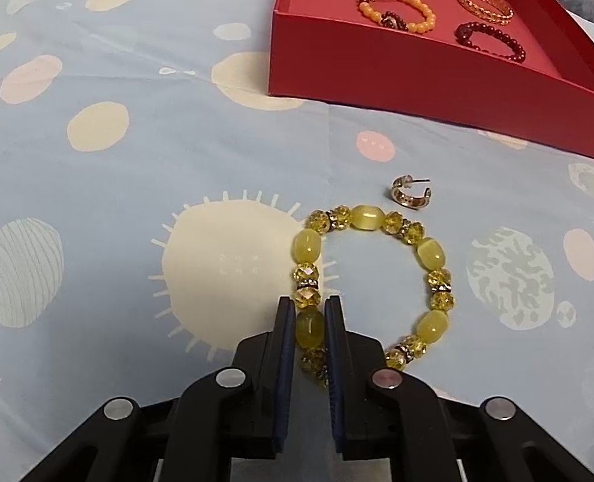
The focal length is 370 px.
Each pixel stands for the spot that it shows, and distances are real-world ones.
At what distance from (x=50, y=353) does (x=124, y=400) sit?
6.8cm

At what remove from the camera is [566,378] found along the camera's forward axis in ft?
0.410

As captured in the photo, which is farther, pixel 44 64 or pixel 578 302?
pixel 44 64

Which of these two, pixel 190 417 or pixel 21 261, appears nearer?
pixel 190 417

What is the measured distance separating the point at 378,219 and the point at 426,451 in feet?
0.347

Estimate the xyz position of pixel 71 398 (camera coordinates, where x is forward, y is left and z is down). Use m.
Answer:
(0.106, 0.081, 0.058)

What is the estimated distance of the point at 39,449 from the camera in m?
0.094

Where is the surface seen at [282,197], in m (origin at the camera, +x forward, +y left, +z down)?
(0.152, 0.006, -0.018)

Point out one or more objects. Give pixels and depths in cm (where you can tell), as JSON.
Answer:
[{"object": "small gold hoop earring", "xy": [409, 193]}, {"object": "yellow glass-bead bracelet", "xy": [371, 284]}, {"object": "pale blue planet-print sheet", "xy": [81, 194], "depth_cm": 14.1}]

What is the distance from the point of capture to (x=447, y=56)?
14.3 centimetres

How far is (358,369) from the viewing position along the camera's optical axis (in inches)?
3.37

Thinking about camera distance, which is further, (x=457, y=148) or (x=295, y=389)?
(x=457, y=148)

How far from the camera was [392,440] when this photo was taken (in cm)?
6.6

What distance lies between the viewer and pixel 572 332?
0.445 ft

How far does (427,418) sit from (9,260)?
0.162 meters

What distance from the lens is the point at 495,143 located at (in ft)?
0.595

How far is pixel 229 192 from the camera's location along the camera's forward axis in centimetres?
15.0

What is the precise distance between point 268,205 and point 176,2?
187mm
